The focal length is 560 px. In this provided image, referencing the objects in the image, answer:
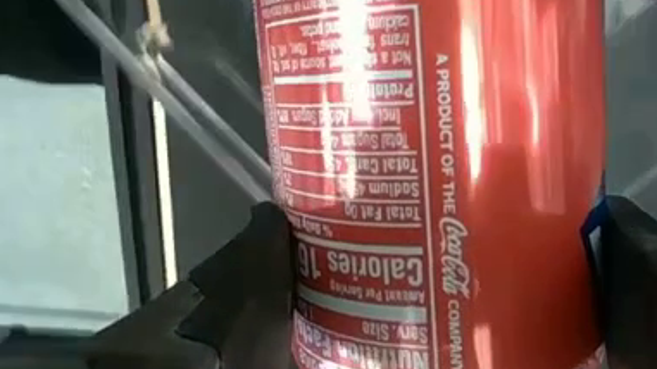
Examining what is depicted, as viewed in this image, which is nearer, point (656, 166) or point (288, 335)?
point (288, 335)

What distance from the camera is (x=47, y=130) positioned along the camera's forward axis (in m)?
1.071

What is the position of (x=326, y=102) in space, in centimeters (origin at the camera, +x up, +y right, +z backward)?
(1.2, 0.0, -7.9)

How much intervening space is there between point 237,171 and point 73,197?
984 millimetres

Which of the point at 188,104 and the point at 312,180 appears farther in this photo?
the point at 188,104

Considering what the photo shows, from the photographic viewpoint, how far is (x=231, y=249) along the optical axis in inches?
3.40

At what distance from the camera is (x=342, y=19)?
0.245 feet

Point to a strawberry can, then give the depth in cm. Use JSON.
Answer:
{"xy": [431, 85], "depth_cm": 7.3}

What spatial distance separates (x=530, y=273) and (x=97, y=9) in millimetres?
208

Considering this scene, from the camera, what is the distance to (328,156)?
0.266 feet

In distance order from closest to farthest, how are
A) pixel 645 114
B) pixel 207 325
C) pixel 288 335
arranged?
pixel 207 325
pixel 288 335
pixel 645 114

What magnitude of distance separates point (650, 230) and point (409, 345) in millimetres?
41

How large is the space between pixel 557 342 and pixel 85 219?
3.846ft

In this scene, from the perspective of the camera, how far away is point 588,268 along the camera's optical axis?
80 millimetres

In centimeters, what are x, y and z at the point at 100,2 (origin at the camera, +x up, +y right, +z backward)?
(7.3, -9.1, -22.4)

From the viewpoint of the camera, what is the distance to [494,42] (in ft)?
0.234

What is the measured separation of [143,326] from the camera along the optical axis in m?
0.065

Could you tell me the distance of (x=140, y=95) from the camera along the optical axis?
0.237 meters
